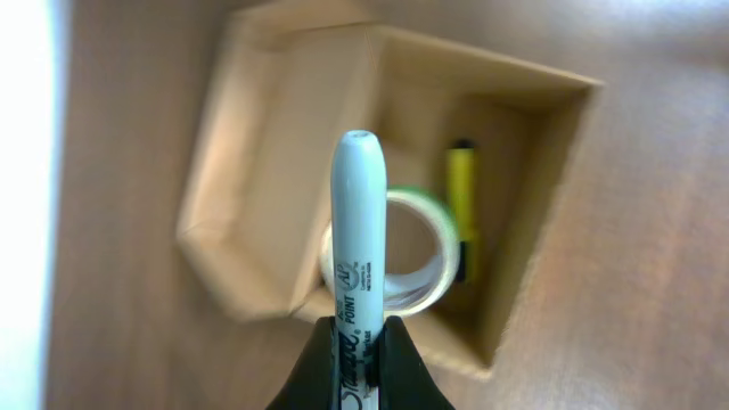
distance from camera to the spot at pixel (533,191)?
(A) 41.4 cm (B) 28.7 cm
B
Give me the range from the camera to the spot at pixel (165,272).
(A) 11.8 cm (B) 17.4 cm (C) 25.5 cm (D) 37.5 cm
D
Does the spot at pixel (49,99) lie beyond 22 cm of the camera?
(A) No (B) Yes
B
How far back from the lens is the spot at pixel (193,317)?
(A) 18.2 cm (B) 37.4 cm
B
